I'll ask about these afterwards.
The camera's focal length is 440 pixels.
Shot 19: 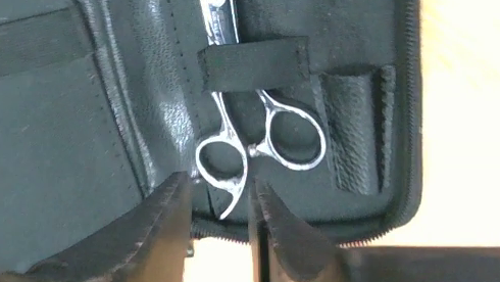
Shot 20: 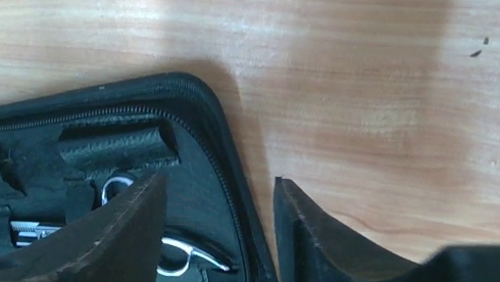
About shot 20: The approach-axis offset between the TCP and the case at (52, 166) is 3.9 cm.
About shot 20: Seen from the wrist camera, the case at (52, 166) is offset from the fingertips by 8.2 cm left.
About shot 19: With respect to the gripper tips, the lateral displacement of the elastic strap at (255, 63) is 1.3 cm right.
